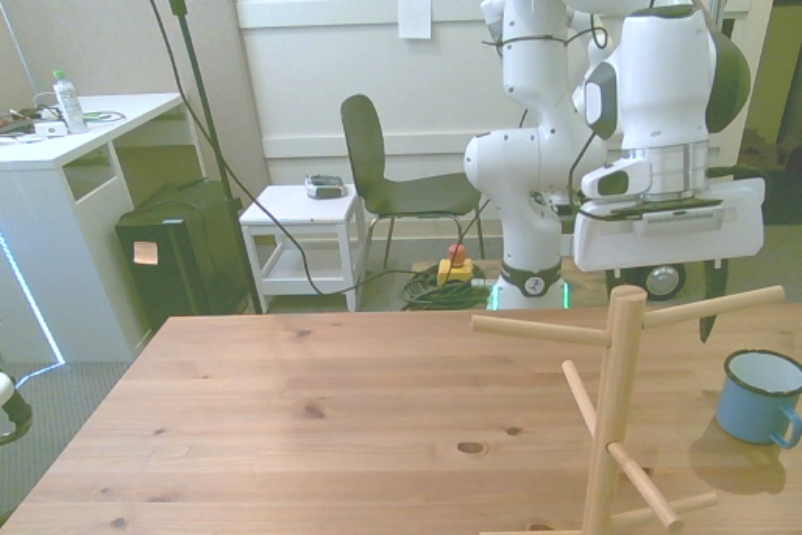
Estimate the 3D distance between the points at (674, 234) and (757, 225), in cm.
8.3
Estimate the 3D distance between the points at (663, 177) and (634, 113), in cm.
7.0
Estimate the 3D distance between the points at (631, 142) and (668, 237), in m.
0.11
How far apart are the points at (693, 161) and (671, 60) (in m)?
0.10
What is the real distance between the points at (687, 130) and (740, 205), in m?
0.10
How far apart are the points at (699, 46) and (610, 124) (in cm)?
11.1
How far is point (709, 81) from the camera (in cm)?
60.0
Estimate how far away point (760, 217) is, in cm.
64.2
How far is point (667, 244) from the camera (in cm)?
66.4
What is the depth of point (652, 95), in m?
0.59
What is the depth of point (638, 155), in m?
0.62
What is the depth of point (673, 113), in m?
0.60
